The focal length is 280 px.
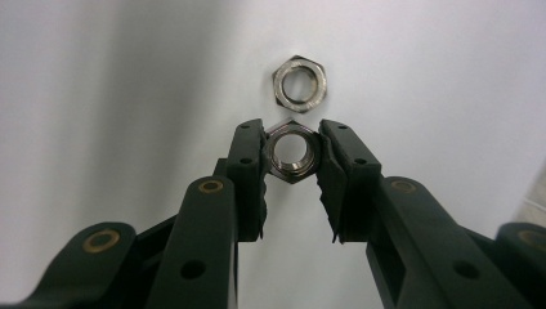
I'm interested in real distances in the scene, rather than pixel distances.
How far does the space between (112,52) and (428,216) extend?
13.3 cm

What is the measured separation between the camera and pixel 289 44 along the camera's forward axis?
123mm

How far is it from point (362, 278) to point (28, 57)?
192mm

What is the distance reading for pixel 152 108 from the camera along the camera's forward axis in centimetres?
12.7

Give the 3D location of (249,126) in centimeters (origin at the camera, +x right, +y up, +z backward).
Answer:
(-0.9, 1.1, -10.7)

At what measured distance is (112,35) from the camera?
119 mm

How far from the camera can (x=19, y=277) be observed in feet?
0.464

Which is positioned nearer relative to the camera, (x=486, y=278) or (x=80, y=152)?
(x=486, y=278)

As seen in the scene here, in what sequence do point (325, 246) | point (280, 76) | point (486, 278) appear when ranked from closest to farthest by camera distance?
1. point (486, 278)
2. point (280, 76)
3. point (325, 246)

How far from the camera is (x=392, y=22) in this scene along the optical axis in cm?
12.3

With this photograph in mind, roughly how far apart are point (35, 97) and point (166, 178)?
0.218 ft

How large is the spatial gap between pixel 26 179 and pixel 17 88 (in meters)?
0.042

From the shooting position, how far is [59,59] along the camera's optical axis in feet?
0.394

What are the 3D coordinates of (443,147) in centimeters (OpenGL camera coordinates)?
(8.5, 0.4, -13.8)

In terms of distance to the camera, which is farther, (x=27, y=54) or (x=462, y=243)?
(x=27, y=54)

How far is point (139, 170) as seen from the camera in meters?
0.133

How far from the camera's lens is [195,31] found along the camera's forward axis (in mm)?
120
